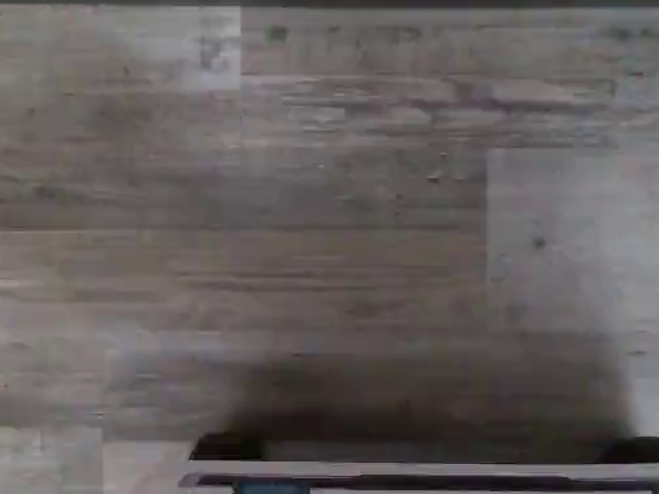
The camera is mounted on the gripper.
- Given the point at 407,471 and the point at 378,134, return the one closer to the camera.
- The point at 407,471.
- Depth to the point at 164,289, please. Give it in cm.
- Approximately 80.5 cm.
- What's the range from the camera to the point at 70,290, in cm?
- Approximately 81.1 cm.
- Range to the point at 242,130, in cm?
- Approximately 79.7 cm.
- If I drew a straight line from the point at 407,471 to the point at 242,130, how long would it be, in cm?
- Approximately 40.7 cm.
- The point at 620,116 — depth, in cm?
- Approximately 77.5 cm.
